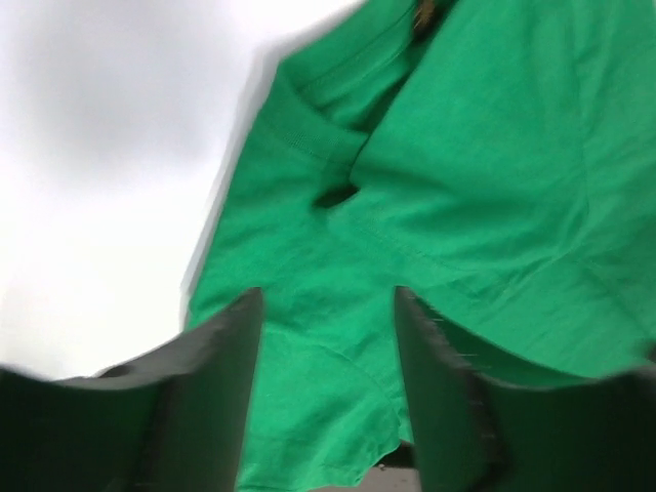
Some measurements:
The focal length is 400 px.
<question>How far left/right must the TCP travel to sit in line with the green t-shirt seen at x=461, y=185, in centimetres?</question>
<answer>right: 7.6</answer>
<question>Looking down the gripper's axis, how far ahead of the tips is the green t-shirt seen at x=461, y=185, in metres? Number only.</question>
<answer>0.091</answer>
